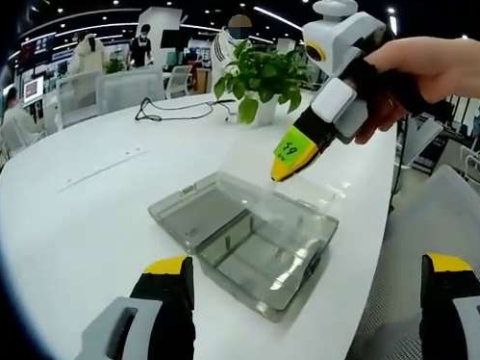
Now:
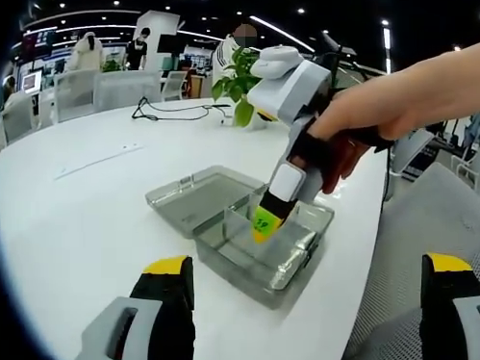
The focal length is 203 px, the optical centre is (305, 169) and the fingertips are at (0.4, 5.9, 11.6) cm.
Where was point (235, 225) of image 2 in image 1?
[238, 237]
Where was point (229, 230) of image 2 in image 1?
[232, 242]
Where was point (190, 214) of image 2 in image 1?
[194, 227]
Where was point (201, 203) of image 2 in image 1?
[204, 214]
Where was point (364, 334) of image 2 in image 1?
[368, 333]
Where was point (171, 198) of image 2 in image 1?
[174, 209]
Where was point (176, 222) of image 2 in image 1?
[179, 236]
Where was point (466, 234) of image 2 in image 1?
[471, 245]
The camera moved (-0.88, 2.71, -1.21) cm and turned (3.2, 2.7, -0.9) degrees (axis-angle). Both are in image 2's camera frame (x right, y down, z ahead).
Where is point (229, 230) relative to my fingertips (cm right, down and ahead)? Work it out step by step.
Same point in image 1: (232, 242)
Lens distortion: too large to triangulate
Depth ≈ 24.1 cm
Right of the camera ≈ -9.8 cm
Down from the camera ≈ 8.0 cm
From the fingertips = (right, down, depth) − fingertips = (-9.8, 8.0, 24.1) − (0.4, 5.9, 11.6) = (-10.2, 2.1, 12.5) cm
Would closing now pinch that exact spot? no
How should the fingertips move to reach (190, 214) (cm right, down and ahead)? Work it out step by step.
Same point in image 1: (194, 227)
Lens distortion: too large to triangulate
Depth ≈ 22.9 cm
Right of the camera ≈ -14.9 cm
Down from the camera ≈ 5.9 cm
From the fingertips = (right, down, depth) − fingertips = (-14.9, 5.9, 22.9) − (0.4, 5.9, 11.6) = (-15.3, 0.0, 11.3) cm
Would closing now pinch that exact spot? no
